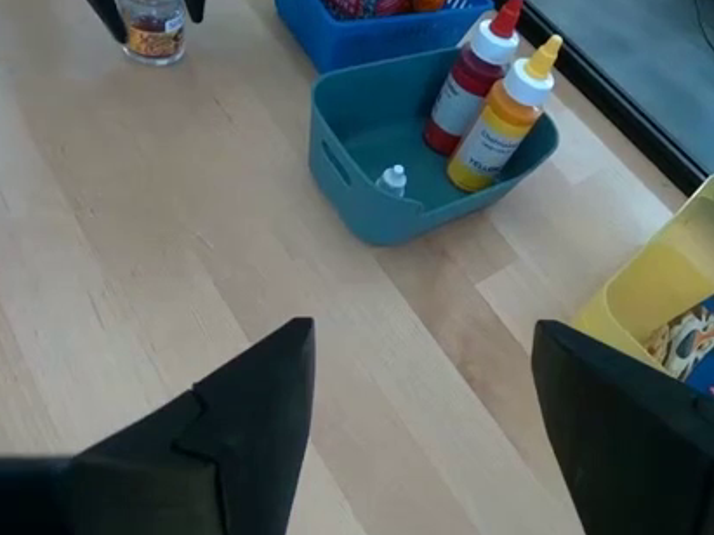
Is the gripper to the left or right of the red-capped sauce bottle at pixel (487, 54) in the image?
left
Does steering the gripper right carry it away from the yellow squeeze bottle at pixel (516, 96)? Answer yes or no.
no
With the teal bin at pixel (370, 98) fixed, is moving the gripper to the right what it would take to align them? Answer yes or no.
no
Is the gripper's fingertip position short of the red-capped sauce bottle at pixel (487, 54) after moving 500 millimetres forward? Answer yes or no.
no
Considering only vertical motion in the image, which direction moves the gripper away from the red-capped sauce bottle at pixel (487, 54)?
down
